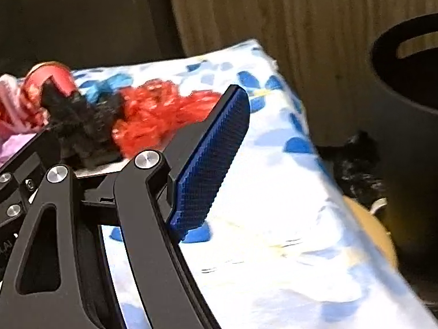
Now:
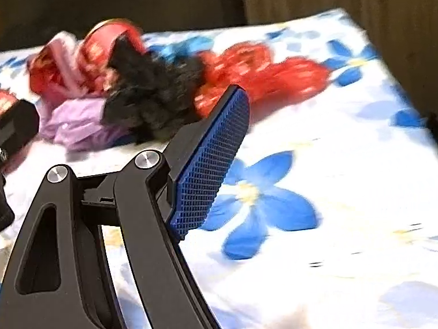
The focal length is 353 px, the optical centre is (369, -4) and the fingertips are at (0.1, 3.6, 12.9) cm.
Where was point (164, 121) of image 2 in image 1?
[90, 151]
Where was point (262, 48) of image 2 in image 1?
[169, 84]
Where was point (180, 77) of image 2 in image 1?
[99, 114]
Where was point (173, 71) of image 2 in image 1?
[92, 108]
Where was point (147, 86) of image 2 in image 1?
[74, 121]
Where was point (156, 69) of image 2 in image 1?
[77, 107]
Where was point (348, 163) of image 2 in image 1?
[239, 186]
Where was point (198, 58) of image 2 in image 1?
[120, 94]
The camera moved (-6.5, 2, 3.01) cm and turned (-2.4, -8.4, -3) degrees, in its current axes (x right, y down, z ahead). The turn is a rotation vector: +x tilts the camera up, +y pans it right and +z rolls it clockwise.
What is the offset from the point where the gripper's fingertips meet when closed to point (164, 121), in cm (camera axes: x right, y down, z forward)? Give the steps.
In image 1: (90, 151)
Lens distortion: too large to triangulate
Depth by eye ≈ 23.7 cm
Right of the camera ≈ -16.6 cm
Down from the camera ≈ 10.2 cm
From the fingertips = (right, down, depth) - fingertips = (-16.6, 10.2, 23.7) - (0.1, 3.6, 12.9) = (-16.7, 6.6, 10.8) cm
Between the fingers? no
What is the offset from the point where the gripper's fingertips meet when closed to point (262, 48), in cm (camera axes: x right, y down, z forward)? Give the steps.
In image 1: (169, 84)
Lens distortion: too large to triangulate
Depth by eye ≈ 31.7 cm
Right of the camera ≈ -10.1 cm
Down from the camera ≈ 4.9 cm
From the fingertips = (right, down, depth) - fingertips = (-10.1, 4.9, 31.7) - (0.1, 3.6, 12.9) = (-10.2, 1.3, 18.8) cm
Between the fingers? no
